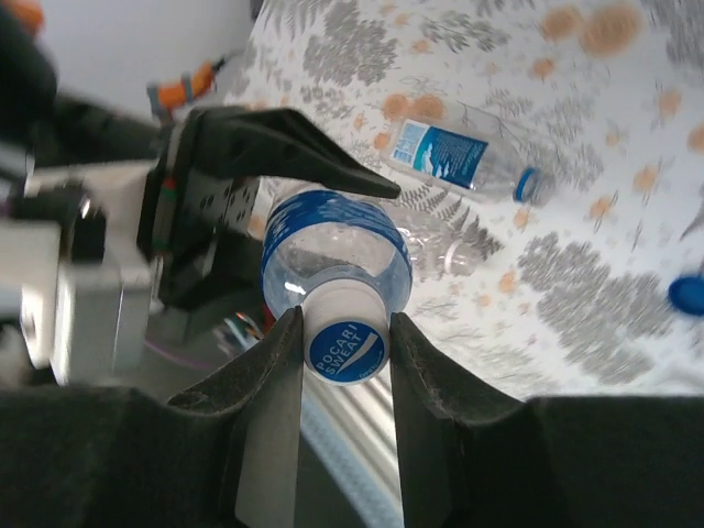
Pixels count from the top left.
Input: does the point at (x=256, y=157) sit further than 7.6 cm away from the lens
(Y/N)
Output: Y
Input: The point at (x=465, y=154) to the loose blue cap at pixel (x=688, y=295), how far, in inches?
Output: around 7 in
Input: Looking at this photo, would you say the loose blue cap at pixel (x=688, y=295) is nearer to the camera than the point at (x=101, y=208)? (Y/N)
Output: N
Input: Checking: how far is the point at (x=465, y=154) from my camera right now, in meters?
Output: around 0.36 m
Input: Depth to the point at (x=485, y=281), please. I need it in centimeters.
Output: around 40 cm
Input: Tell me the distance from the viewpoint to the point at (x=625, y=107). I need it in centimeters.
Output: around 34 cm
